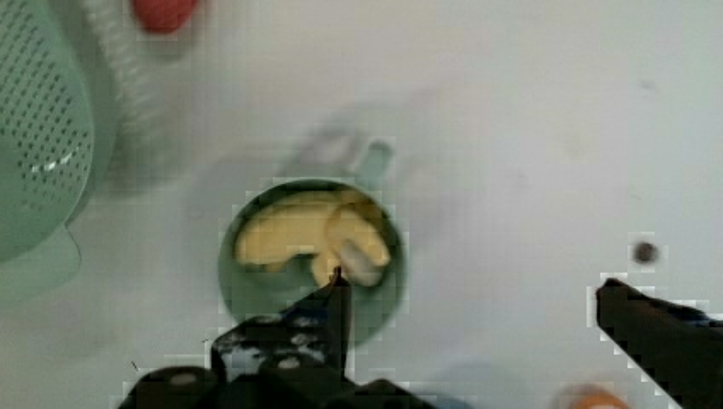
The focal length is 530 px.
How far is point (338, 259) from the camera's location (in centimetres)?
36.3

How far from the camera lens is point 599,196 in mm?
394

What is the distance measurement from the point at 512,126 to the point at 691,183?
5.45 inches

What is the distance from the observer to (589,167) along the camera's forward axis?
1.299 ft

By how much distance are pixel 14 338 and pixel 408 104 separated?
34.2cm

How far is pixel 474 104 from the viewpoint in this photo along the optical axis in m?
0.402

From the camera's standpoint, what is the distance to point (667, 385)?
133 mm

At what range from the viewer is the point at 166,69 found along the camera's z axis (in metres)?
0.401

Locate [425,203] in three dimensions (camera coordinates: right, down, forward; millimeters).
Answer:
(42, 4, 396)

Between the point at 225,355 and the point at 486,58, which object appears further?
the point at 486,58

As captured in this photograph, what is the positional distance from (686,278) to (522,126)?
16.2 cm

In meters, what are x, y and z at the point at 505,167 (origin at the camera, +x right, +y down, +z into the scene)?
(0.103, -0.023, 0.397)

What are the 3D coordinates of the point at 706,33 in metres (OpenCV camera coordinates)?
(0.259, -0.127, 0.403)

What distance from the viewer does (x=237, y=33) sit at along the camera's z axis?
1.325ft

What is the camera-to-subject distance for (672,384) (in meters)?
0.130

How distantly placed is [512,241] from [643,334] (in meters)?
0.250

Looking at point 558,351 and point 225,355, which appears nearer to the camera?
point 225,355

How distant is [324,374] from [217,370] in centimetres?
2.1

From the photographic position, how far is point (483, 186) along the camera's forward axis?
1.301ft
